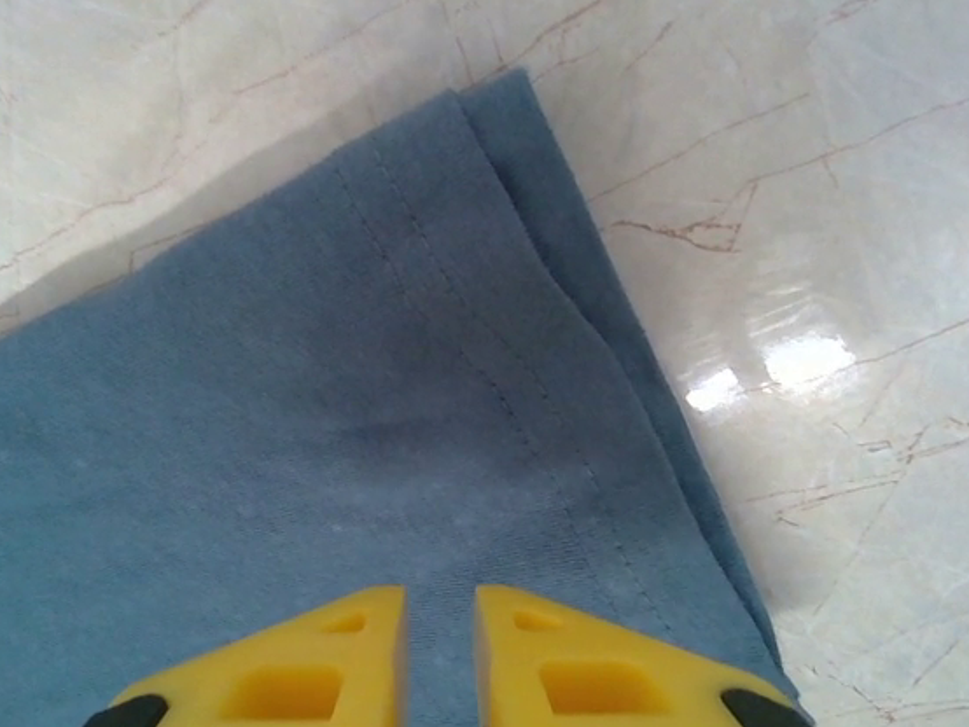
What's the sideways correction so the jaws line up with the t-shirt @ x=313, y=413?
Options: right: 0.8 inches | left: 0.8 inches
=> left: 0.8 inches
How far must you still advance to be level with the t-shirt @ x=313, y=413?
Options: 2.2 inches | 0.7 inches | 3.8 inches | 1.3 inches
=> 1.3 inches
